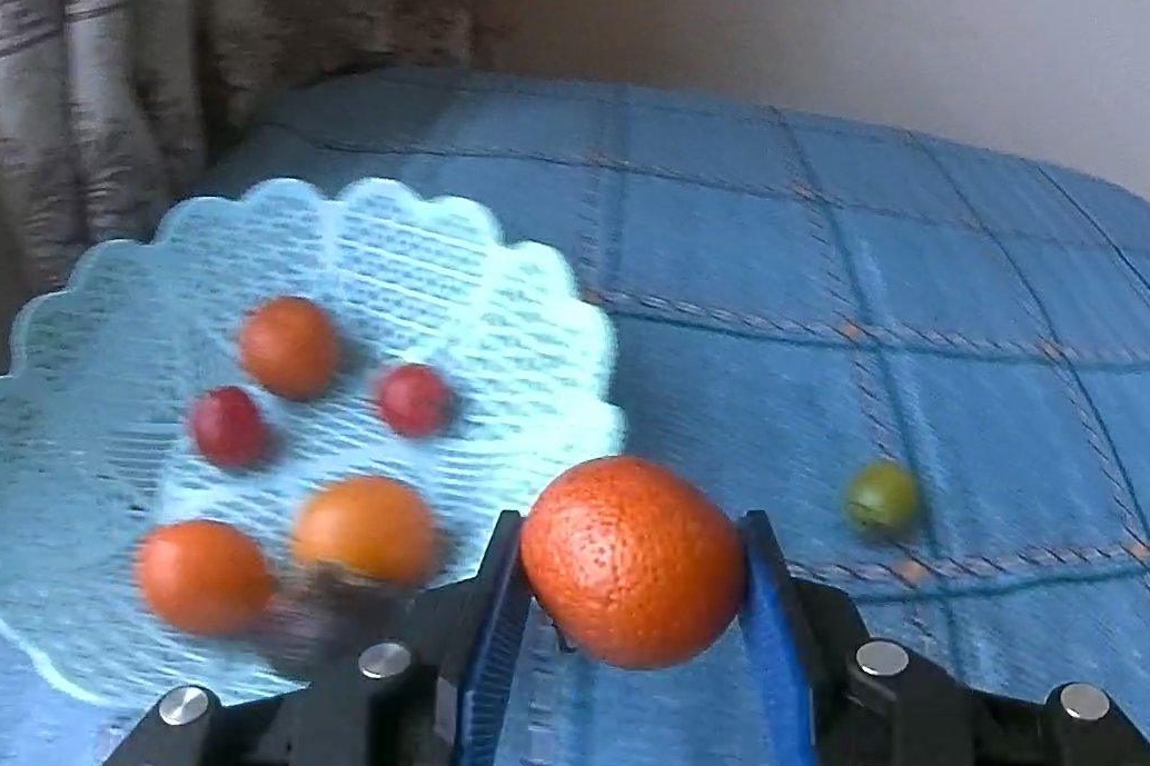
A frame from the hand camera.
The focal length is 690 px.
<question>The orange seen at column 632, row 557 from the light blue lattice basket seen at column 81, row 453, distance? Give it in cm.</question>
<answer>About 21.3 centimetres.</answer>
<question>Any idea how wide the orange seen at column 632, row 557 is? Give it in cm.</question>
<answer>About 3.6 centimetres.</answer>
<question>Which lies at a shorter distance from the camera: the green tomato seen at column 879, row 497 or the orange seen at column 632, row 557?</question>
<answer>The orange.</answer>
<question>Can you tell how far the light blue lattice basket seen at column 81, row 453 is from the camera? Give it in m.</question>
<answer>About 0.184 metres.</answer>
